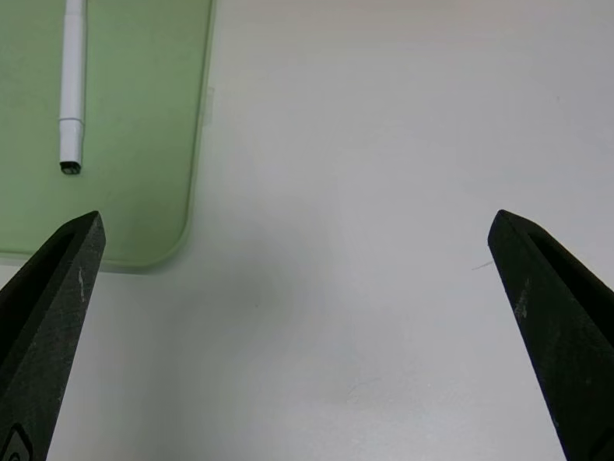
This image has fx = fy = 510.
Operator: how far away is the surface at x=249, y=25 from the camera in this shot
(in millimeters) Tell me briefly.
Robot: From the viewpoint of this photo, the surface at x=249, y=25 is 388 mm away.
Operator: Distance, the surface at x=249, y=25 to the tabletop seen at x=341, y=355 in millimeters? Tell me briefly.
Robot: From the surface at x=249, y=25 to the tabletop seen at x=341, y=355 it is 253 mm.
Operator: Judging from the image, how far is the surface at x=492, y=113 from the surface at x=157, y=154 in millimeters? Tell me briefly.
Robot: The distance of the surface at x=492, y=113 from the surface at x=157, y=154 is about 239 mm.
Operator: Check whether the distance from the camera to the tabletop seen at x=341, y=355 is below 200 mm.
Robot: no
